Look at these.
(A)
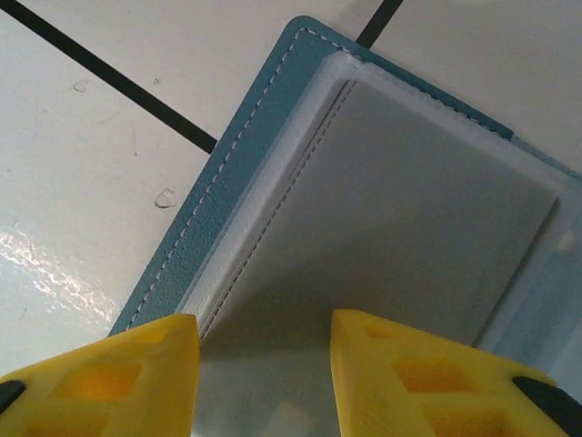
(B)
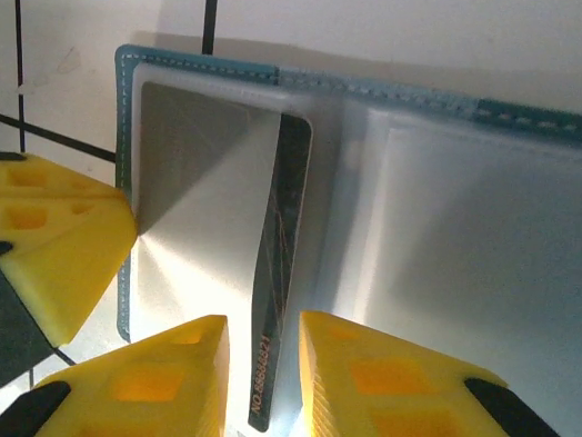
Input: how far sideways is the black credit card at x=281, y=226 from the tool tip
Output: right by 0.5 cm
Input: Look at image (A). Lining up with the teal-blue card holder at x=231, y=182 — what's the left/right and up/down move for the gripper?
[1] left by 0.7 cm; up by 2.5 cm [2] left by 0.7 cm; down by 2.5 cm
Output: 1
